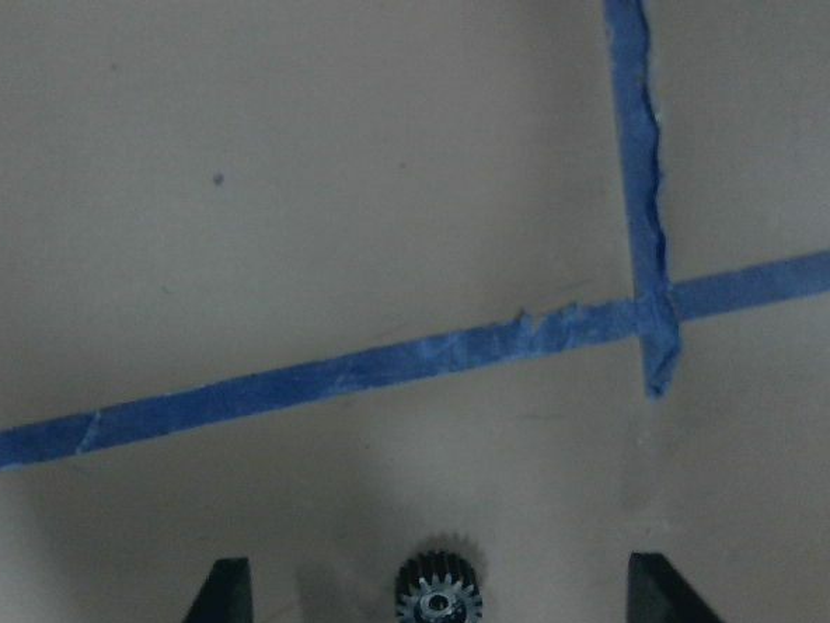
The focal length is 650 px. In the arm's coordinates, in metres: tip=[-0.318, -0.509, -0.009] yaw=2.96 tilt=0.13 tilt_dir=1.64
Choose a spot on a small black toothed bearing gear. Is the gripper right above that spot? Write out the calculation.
Small black toothed bearing gear: pixel (439, 599)
Where the gripper would land: (432, 553)
Offset right in the image: about 0.002 m
Offset up in the image: about -0.011 m
Image right, in the arm's axes = (cos(yaw), sin(yaw)) = (cos(2.96), sin(2.96)) = (-0.984, 0.181)
Image up, in the arm's axes = (-sin(yaw), cos(yaw)) = (-0.181, -0.984)
Move = offset right * image right + offset up * image up = 0.002 * (-0.984, 0.181) + (-0.011) * (-0.181, -0.984) = (0.000, 0.011) m
Target = tip + move = (-0.318, -0.509) + (0.000, 0.011) = (-0.318, -0.498) m
Distance to move = sqrt(0.000^2 + 0.011^2) = 0.011 m
Lined up (within 0.02 m)? 0.011 < 0.02, so yes
